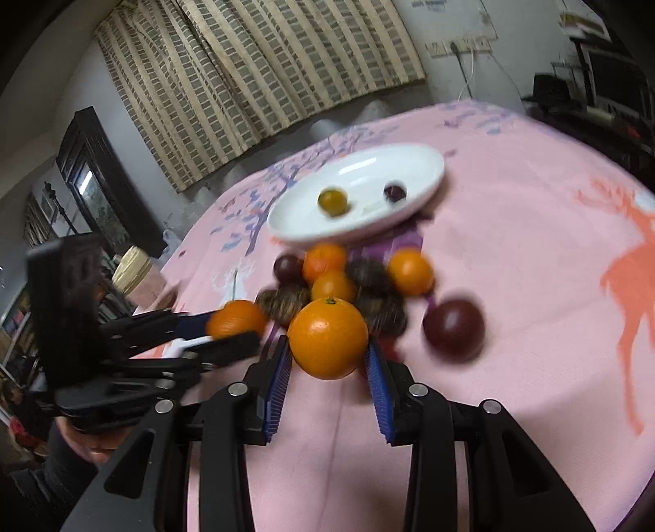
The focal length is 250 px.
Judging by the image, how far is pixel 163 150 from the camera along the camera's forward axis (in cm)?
105.6

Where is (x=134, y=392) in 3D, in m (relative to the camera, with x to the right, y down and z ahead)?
(-0.097, 0.057, 0.088)

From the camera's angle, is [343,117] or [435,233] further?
[343,117]

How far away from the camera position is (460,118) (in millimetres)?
442

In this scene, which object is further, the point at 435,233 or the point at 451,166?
the point at 451,166

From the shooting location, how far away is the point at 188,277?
422 millimetres

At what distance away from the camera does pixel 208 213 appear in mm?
691

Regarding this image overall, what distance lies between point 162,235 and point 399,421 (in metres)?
1.880

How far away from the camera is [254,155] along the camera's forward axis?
114.9 centimetres

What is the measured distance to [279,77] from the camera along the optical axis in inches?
32.50

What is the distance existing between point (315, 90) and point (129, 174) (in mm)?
1352

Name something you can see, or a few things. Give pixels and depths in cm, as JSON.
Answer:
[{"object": "yellow-green fruit", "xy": [333, 201], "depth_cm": 30.1}, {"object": "white plate", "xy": [426, 162], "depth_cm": 30.4}, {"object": "pink cloth", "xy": [511, 246], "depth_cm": 16.9}, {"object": "dark fruit", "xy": [395, 192], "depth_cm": 26.5}, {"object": "striped curtain", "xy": [246, 74], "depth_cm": 74.5}]

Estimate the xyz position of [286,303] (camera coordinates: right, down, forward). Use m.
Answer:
(-0.036, 0.020, 0.209)

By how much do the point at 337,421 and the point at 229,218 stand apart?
0.534m

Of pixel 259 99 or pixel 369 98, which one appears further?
pixel 369 98

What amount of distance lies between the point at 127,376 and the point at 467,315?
19.0 centimetres

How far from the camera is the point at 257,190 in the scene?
1.983 ft

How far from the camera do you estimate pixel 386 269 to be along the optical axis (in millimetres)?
169
